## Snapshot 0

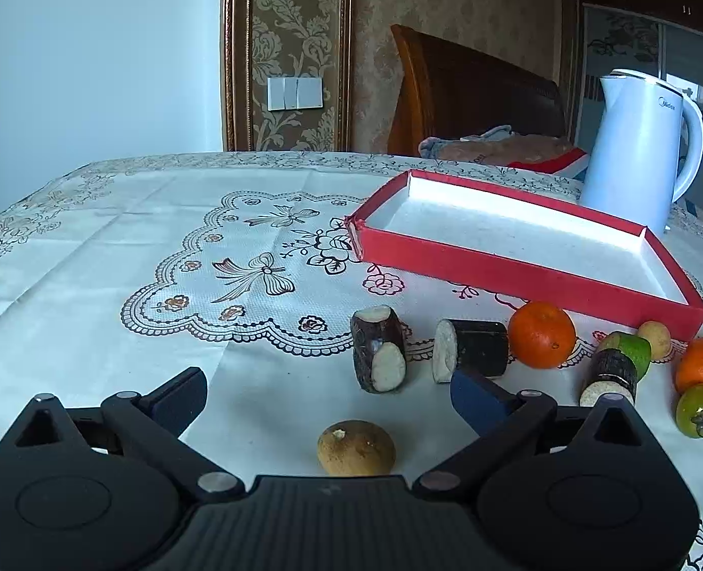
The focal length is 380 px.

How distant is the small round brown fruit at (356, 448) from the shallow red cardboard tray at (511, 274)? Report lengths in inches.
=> 7.3
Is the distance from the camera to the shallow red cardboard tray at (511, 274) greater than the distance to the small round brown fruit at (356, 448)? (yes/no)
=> yes
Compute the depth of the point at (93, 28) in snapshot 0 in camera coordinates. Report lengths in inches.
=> 22.2
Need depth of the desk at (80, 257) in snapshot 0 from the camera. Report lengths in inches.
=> 11.5
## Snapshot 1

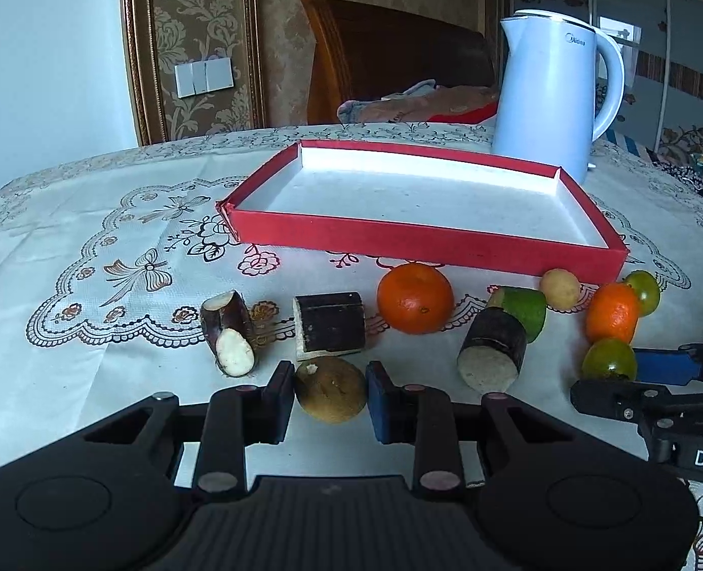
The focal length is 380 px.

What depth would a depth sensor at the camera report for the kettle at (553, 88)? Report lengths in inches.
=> 15.4
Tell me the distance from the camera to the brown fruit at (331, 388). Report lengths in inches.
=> 5.4
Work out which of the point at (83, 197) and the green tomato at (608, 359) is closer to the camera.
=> green tomato at (608, 359)
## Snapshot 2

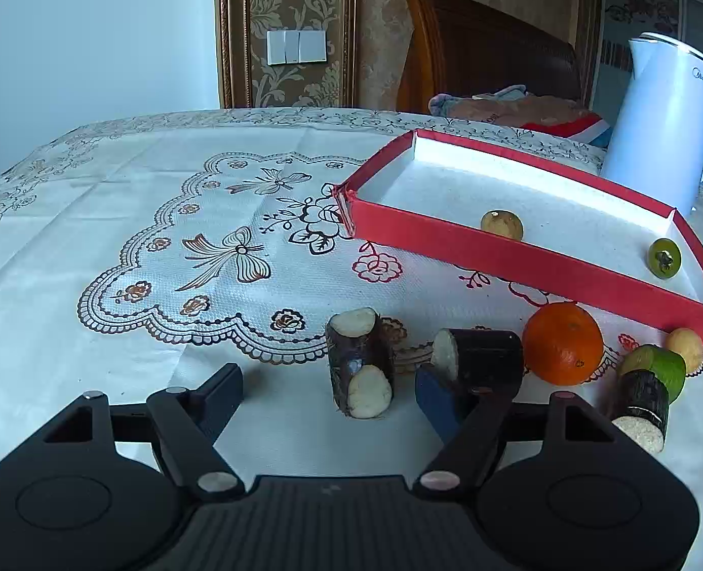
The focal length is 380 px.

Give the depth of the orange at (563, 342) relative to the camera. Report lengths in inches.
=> 6.3
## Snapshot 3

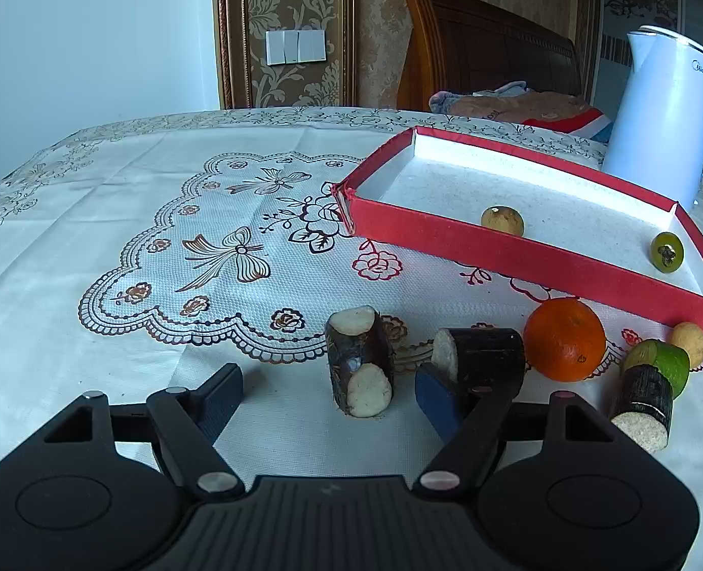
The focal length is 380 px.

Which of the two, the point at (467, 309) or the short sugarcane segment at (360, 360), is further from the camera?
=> point at (467, 309)
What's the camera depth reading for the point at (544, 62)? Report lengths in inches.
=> 62.3
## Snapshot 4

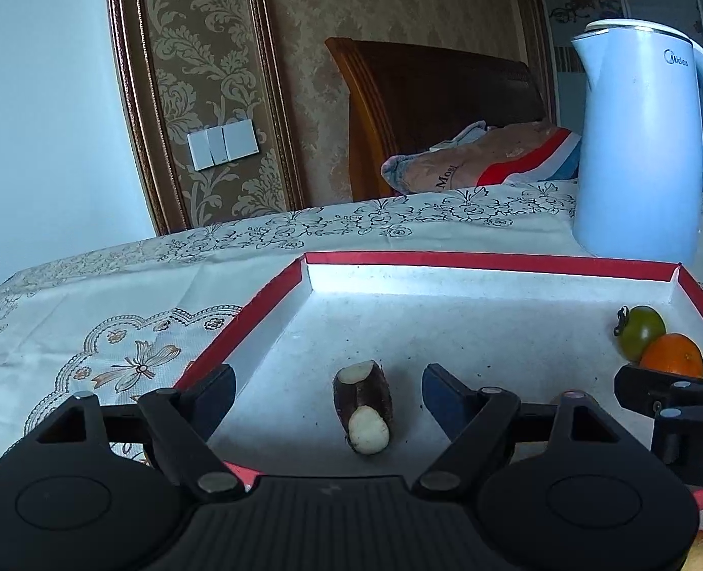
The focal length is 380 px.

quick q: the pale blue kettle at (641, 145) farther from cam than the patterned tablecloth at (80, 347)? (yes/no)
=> no
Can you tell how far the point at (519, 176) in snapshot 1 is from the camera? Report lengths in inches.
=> 15.6
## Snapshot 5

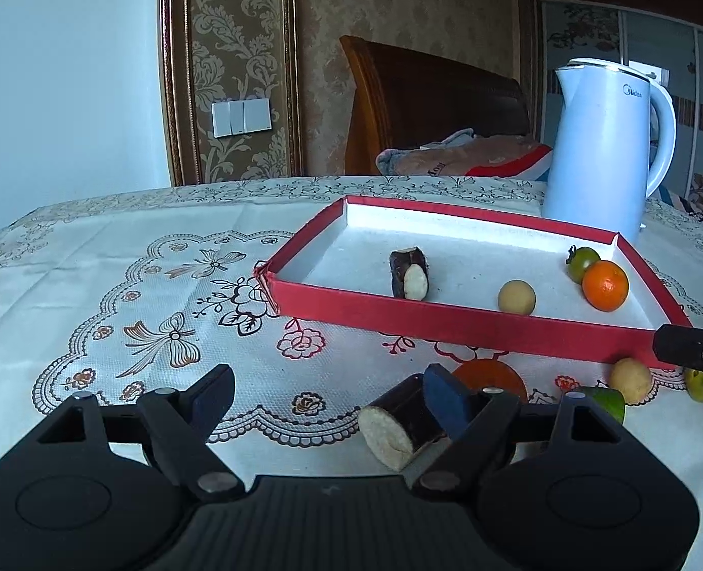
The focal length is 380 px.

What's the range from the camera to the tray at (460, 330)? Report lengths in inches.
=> 9.2
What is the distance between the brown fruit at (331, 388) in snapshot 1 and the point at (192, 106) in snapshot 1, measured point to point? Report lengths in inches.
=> 38.2
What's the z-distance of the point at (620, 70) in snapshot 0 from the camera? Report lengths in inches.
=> 14.1
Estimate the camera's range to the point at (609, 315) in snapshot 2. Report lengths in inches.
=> 8.3
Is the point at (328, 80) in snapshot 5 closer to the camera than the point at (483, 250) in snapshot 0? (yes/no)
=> no
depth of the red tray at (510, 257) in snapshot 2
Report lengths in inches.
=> 8.7
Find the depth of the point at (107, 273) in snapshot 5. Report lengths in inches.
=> 12.7
